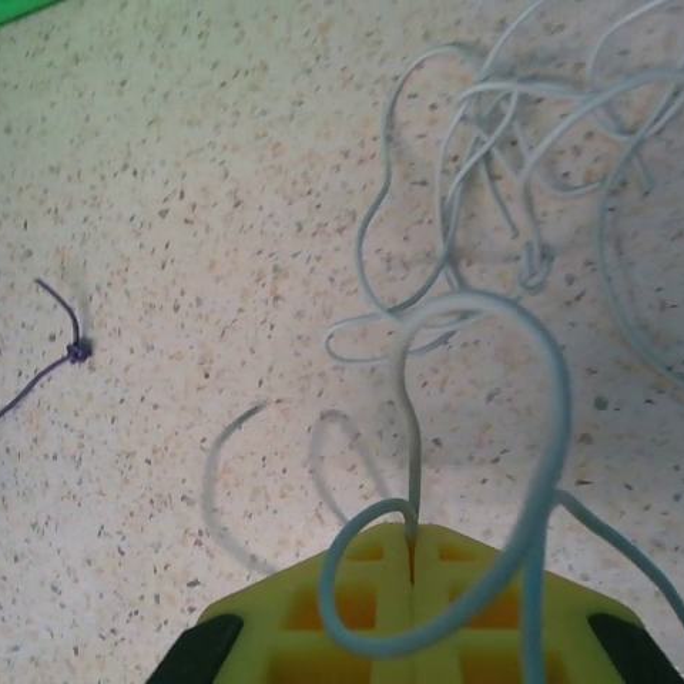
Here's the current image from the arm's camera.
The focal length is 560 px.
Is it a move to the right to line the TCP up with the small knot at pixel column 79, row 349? No.
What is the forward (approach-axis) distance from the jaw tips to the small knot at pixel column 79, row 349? Approx. 120 mm.
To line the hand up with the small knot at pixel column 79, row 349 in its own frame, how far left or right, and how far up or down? 126 mm to the left and 22 mm down.
